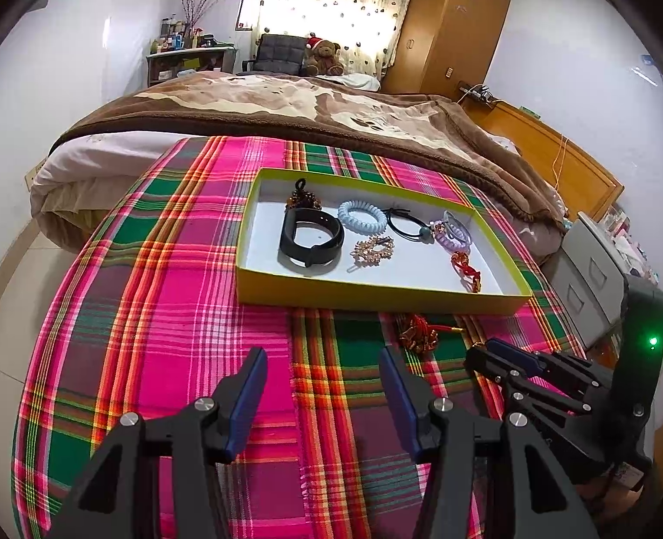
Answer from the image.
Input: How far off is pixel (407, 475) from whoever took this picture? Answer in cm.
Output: 11.8 cm
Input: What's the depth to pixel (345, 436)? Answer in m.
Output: 0.131 m
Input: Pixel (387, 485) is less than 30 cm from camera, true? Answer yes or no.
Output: yes
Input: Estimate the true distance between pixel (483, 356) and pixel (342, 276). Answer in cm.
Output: 12.9 cm
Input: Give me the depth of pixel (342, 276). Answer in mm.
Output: 216 mm
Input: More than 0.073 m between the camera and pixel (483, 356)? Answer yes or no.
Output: yes
